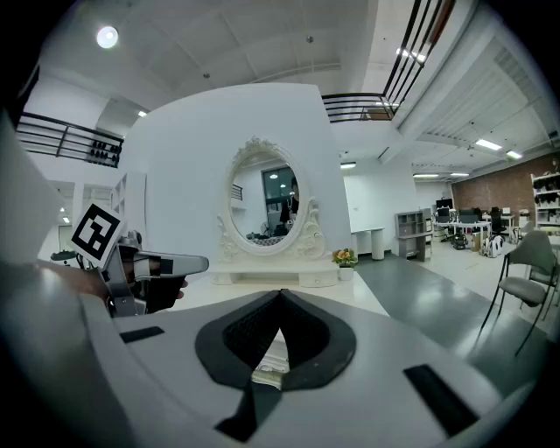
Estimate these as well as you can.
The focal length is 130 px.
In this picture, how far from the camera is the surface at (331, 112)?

208.4 centimeters.

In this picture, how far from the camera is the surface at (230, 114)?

76.2 centimeters.

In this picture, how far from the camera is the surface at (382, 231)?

285.4 centimeters.

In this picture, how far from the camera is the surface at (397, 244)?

287.8 centimeters.

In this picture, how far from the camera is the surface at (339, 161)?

65.9 centimeters.

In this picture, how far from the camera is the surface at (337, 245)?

66.3 centimeters.

